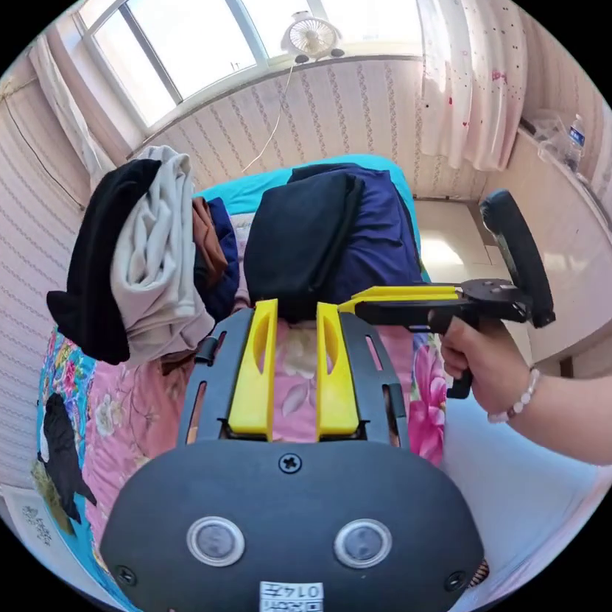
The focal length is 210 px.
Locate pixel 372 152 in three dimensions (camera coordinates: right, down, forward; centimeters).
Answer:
(40.4, -91.4, 99.9)

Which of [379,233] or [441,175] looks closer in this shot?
[379,233]

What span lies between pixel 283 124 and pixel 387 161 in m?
0.764

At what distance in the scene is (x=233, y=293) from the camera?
343 millimetres

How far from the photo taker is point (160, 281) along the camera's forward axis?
19.7 centimetres

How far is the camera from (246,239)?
506 mm

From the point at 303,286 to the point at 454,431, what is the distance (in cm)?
32.8

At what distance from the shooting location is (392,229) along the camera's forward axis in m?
0.334

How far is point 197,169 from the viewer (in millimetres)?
1159

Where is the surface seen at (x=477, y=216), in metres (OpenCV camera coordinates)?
(1.205, -0.615, 1.071)

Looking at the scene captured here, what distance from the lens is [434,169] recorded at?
1.005m

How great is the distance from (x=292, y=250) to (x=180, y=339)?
248 millimetres

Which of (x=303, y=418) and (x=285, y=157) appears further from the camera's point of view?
(x=285, y=157)

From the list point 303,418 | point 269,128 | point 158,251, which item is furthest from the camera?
point 269,128

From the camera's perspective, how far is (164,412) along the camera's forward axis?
13.88 inches

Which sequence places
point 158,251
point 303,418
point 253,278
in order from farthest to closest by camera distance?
point 253,278 > point 303,418 > point 158,251

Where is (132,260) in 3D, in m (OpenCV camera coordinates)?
(-0.187, -0.048, 0.173)

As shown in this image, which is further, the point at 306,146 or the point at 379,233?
the point at 306,146

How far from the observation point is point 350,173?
1.286 feet

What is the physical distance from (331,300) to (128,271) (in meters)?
0.274

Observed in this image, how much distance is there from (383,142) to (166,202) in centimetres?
125.0

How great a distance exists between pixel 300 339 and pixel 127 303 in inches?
10.22

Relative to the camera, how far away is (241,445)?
0.050 metres
